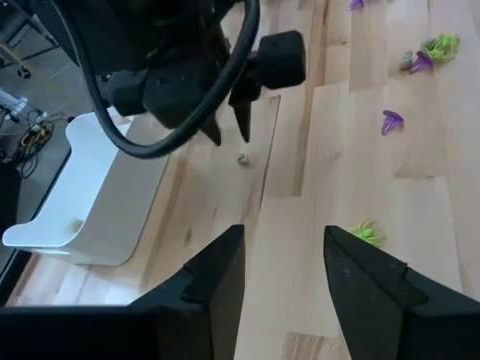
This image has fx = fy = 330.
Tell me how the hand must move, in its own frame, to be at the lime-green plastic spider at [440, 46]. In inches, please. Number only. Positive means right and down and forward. (7.4, -3.0, 11.0)
